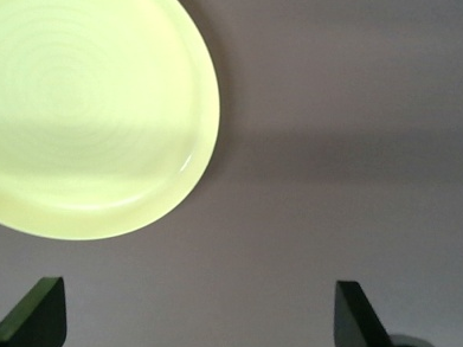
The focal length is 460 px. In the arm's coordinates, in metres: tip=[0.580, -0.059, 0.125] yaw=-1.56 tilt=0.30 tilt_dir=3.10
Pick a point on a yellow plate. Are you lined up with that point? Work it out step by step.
Yellow plate: at (46, 75)
Where the gripper would land: (217, 147)
Gap right in the image ≈ -0.098 m
Gap up in the image ≈ 0.042 m
Image right, in the arm's axes = (cos(yaw), sin(yaw)) = (cos(-1.56), sin(-1.56)) = (0.011, -1.000)
Image up, in the arm's axes = (-sin(yaw), cos(yaw)) = (1.000, 0.011)
Move = gap right × image right + gap up × image up = -0.098 × (0.011, -1.000) + 0.042 × (1.000, 0.011) = (0.041, 0.098) m
Goal = tip + move = (0.580, -0.059) + (0.041, 0.098) = (0.621, 0.039) m
Distance to move = √(0.041² + 0.098²) = 0.106 m
Lined up (within 0.02 m)? 0.106 ≥ 0.02, so no
